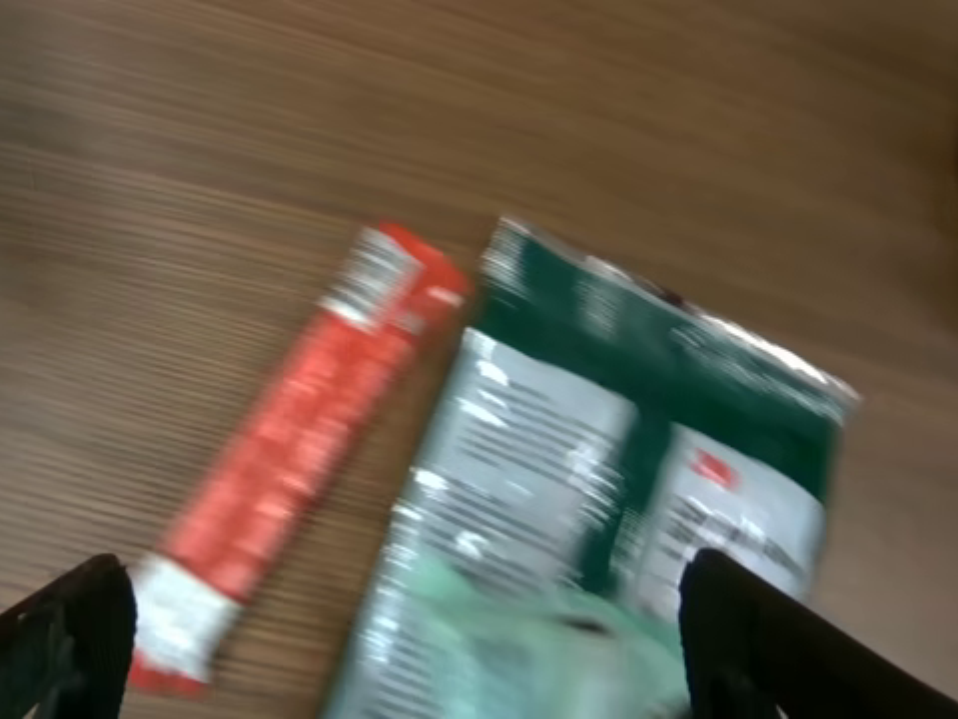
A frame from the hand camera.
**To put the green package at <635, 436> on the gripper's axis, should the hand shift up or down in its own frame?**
down

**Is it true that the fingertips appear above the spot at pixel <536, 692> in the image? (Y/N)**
Y

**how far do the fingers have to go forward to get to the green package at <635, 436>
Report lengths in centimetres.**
11.3 centimetres

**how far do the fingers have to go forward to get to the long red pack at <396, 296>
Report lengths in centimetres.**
13.2 centimetres

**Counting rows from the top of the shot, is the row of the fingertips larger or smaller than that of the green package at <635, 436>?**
larger

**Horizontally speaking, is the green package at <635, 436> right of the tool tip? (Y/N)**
Y

